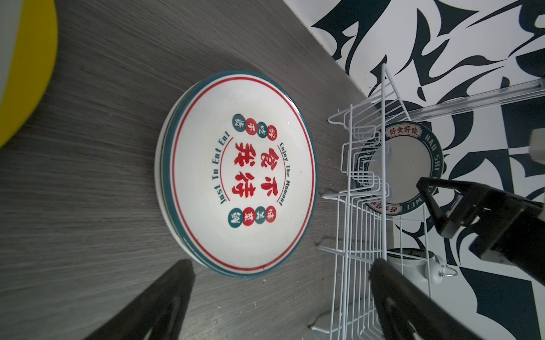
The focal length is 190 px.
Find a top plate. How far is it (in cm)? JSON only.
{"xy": [237, 170], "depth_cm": 20.9}
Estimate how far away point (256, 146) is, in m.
0.231
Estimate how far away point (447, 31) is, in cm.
41.4
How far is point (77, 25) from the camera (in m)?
0.137
